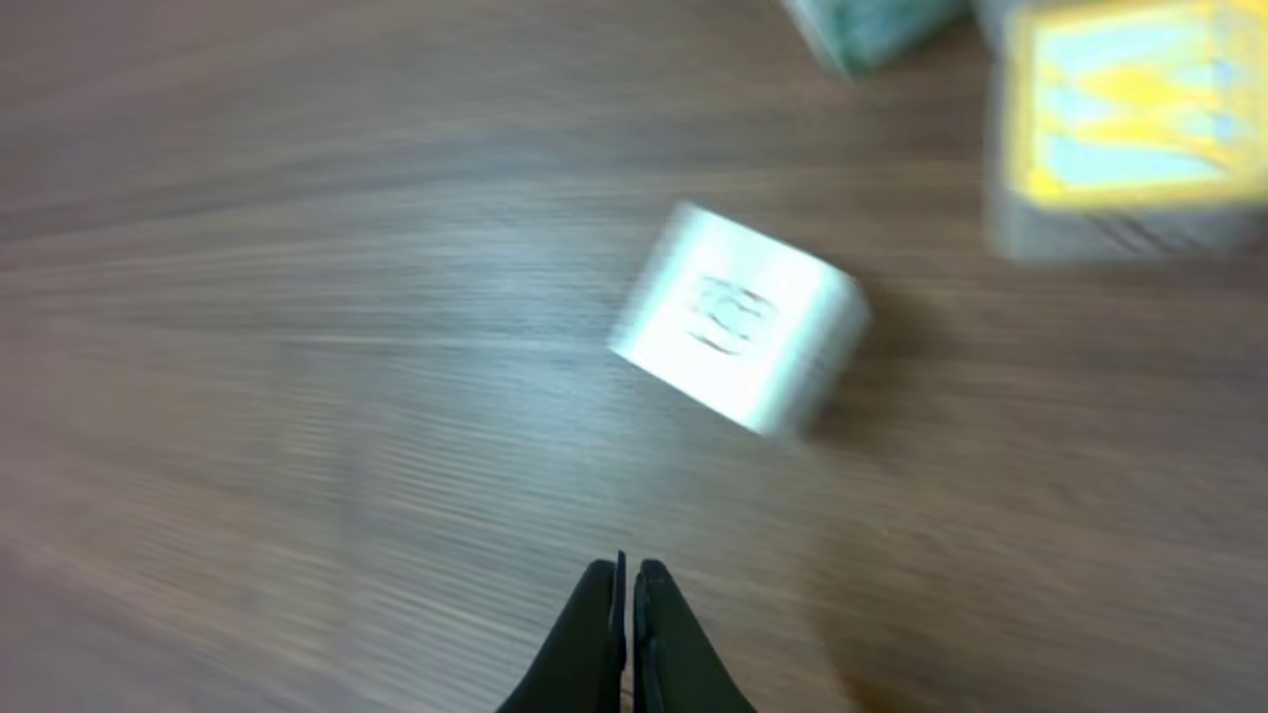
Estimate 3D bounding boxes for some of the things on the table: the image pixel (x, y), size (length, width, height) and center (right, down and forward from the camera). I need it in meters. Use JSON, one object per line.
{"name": "white cube", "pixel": [757, 329], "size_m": [0.052, 0.032, 0.031], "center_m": [0.016, -0.009, 0.127]}

